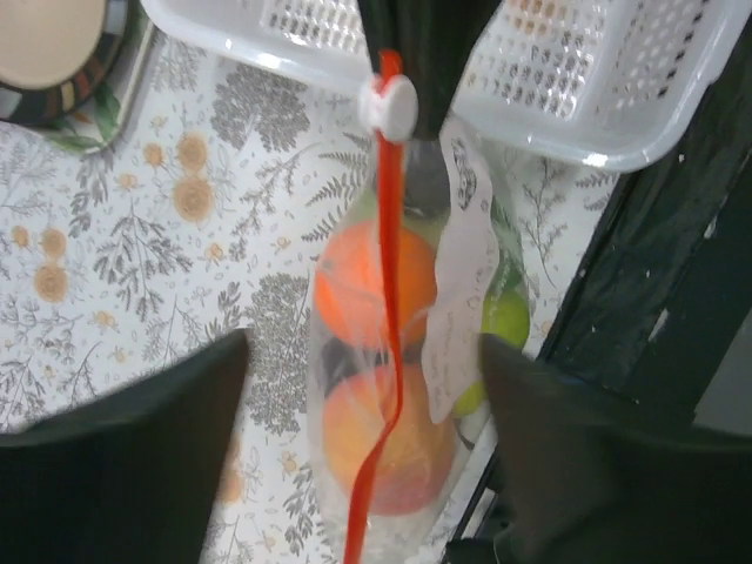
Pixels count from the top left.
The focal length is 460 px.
Query: Estimate the camera-relative 3D coordinates of the white slider. Units: metres. Axes: x right, y down, z forward.
Result: 0.005, -0.043, 0.112
